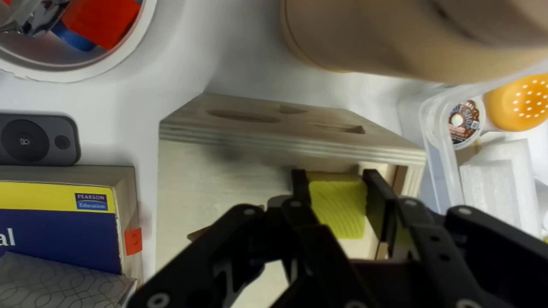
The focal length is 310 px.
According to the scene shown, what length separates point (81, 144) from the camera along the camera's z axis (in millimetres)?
291

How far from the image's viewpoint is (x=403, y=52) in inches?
3.90

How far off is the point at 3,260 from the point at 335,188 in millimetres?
281

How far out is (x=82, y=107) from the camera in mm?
281

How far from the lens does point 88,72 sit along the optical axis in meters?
0.218

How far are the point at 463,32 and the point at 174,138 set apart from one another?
125mm

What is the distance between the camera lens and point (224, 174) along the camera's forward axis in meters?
0.168

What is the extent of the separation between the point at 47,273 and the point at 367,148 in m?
0.273

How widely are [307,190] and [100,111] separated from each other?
23.0 cm

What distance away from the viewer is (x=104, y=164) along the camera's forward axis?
29.9 centimetres

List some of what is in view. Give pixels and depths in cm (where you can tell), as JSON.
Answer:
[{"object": "shape sorter", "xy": [205, 175], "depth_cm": 16.7}, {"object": "yellow block", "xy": [338, 209], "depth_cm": 15.9}, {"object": "clear plastic bin", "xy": [445, 158]}]

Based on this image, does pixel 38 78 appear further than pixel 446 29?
Yes

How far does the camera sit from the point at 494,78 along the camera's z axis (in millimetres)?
101

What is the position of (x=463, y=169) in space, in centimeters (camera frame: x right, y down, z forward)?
(14.3, 1.1, 23.9)

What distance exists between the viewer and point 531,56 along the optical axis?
0.091 metres

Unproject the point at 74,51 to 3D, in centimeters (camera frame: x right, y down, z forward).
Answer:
(-15.3, -7.9, 23.8)

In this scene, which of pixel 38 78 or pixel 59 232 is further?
pixel 59 232

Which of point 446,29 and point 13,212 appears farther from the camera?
point 13,212
